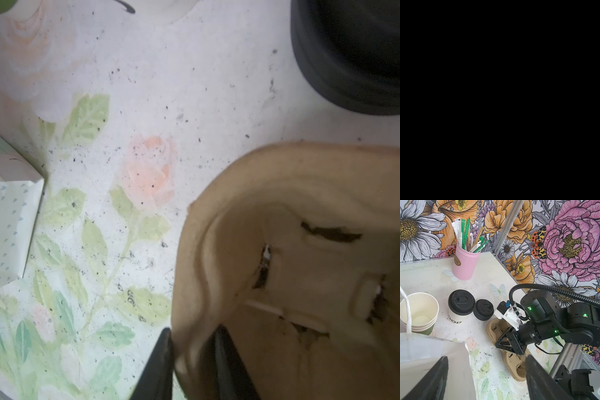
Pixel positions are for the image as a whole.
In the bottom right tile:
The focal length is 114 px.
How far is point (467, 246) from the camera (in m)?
0.501
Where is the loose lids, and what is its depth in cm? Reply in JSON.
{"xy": [483, 309], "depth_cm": 48.2}
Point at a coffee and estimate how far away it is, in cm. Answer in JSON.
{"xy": [460, 307], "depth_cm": 35.1}
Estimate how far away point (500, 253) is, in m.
0.866
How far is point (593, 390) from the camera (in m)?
0.334
